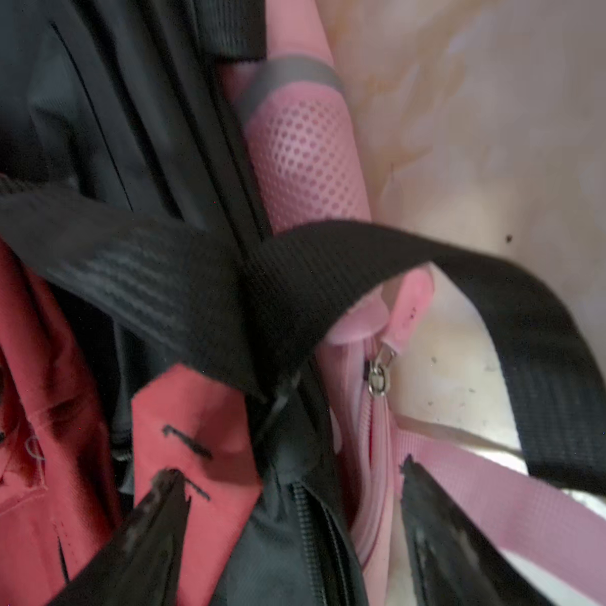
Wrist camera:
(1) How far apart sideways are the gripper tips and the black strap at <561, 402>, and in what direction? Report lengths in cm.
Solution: right 8.0 cm
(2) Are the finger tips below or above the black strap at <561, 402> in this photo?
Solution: below
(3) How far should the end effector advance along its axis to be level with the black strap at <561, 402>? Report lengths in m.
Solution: approximately 0.021 m
